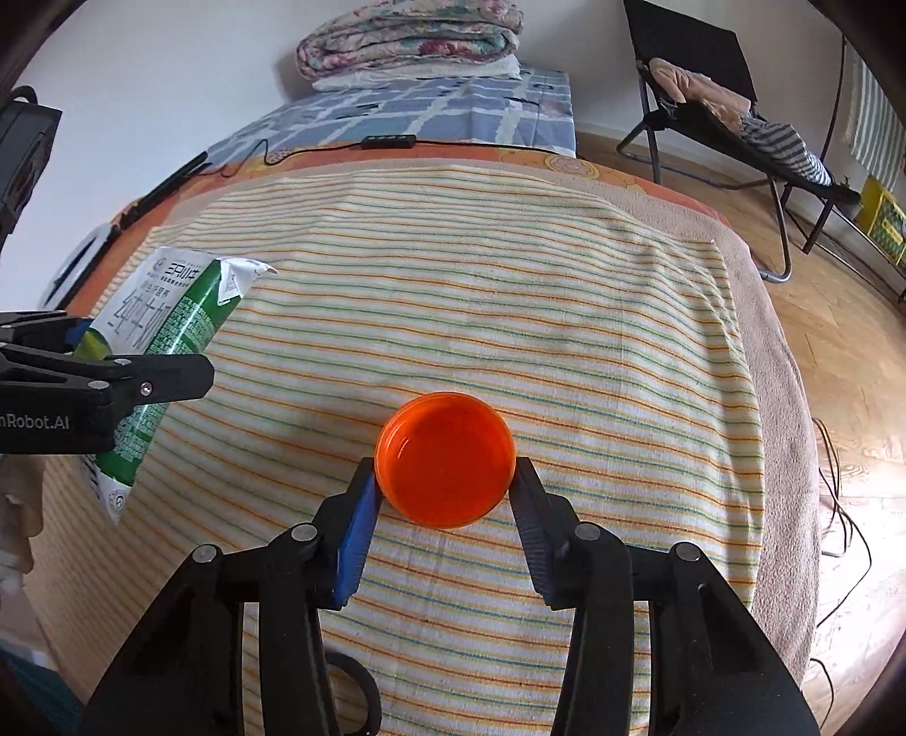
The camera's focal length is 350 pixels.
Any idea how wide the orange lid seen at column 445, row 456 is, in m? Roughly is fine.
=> 0.05 meters
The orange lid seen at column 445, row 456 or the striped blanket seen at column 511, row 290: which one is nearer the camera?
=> The orange lid
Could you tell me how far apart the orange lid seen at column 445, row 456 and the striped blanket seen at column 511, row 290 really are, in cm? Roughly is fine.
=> 10 centimeters
